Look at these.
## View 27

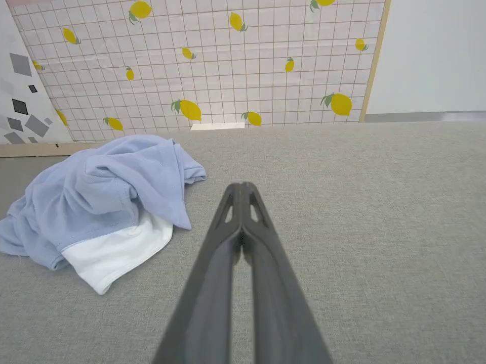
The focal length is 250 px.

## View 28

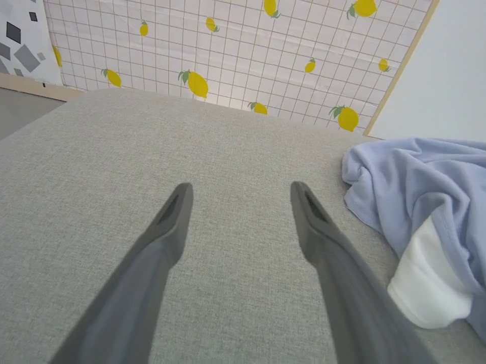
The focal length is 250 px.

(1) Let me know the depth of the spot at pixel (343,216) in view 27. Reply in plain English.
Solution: In camera coordinates, the spot at pixel (343,216) in view 27 has a depth of 285 millimetres.
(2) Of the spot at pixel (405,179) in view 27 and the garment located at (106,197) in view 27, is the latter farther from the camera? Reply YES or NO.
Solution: NO
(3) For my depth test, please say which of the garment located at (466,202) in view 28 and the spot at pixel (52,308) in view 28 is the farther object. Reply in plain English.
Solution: Of the garment located at (466,202) in view 28 and the spot at pixel (52,308) in view 28, the camera is farther from the garment located at (466,202) in view 28.
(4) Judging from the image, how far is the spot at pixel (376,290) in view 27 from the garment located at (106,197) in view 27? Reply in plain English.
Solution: Taking depth into account, the spot at pixel (376,290) in view 27 and the garment located at (106,197) in view 27 are 261 millimetres apart.
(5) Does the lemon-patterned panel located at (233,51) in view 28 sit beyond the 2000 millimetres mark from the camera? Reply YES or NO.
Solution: NO
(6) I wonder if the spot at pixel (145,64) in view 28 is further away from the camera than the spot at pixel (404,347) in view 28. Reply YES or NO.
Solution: YES
